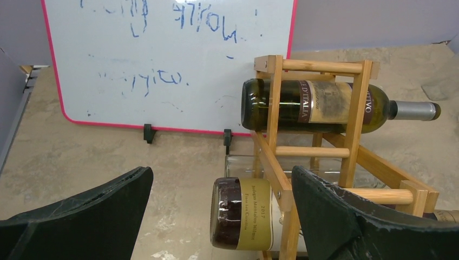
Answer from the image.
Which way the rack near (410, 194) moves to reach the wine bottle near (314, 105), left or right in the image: left.
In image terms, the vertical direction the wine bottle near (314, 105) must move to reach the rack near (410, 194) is down.
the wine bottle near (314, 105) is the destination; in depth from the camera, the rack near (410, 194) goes farther
